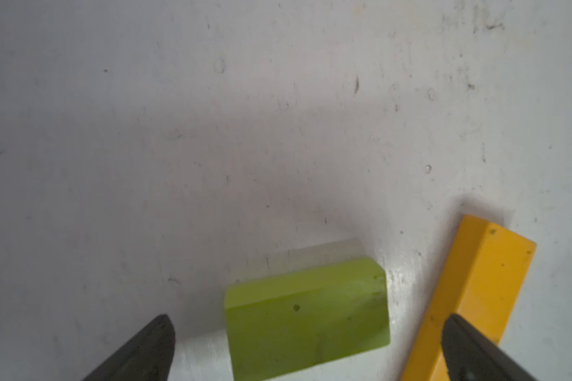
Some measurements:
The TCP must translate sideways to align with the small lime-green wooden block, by 0.4 cm right.
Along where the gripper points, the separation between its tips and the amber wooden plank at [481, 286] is 1.9 cm.
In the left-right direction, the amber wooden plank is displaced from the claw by 7.9 cm right.
